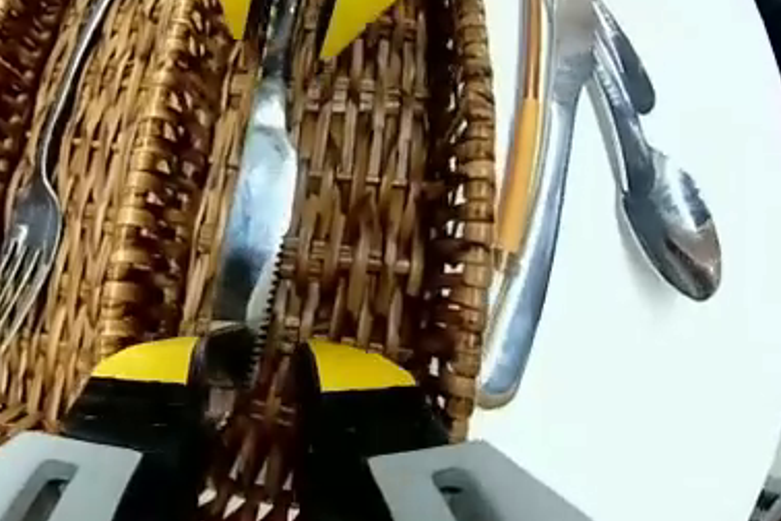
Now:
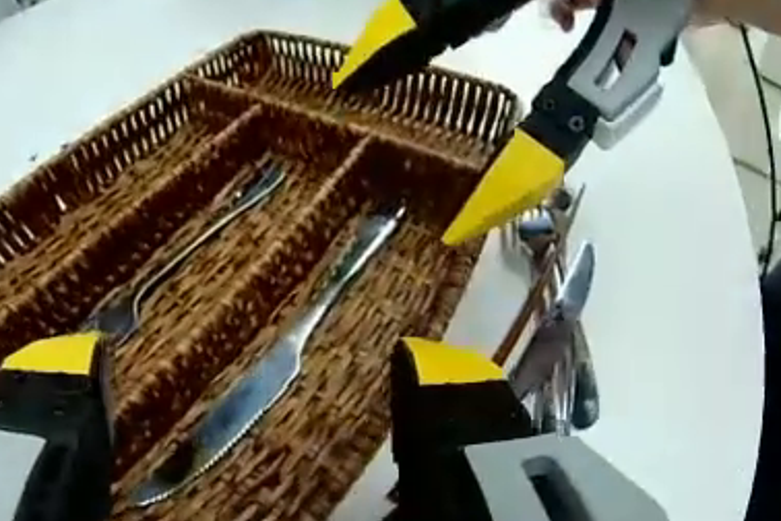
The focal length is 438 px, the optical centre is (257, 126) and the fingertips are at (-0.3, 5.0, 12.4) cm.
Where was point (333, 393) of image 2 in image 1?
[358, 166]
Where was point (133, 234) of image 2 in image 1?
out of view
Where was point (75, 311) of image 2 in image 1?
out of view
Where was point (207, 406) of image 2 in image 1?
[207, 267]
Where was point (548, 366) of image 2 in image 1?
[588, 55]
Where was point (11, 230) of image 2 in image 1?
out of view
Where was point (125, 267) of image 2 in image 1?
[10, 141]
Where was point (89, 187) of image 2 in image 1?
out of view
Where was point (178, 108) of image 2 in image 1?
out of view
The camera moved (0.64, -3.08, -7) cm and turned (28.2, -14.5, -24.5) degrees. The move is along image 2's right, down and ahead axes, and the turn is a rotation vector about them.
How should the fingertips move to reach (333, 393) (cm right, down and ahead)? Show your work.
In image 1: (358, 166)
Lens distortion: too large to triangulate
Depth by eye ≈ 17.2 cm
Right of the camera ≈ 3.5 cm
Down from the camera ≈ 12.3 cm
Offset = (right, down, depth) - fingertips = (3.5, 12.3, 17.2) - (-0.3, 5.0, 12.4) = (3.8, 7.3, 4.8) cm
If I closed now, would that point be between the fingertips? no
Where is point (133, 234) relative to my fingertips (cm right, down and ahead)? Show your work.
In image 1: out of view, so can't triangulate
Depth by eye ≈ 23.8 cm
Right of the camera ≈ -7.1 cm
Down from the camera ≈ 6.2 cm
Offset = (right, down, depth) - fingertips = (-7.1, 6.2, 23.8) - (-0.3, 5.0, 12.4) = (-6.8, 1.2, 11.4) cm
If I closed now, would that point be between the fingertips? no
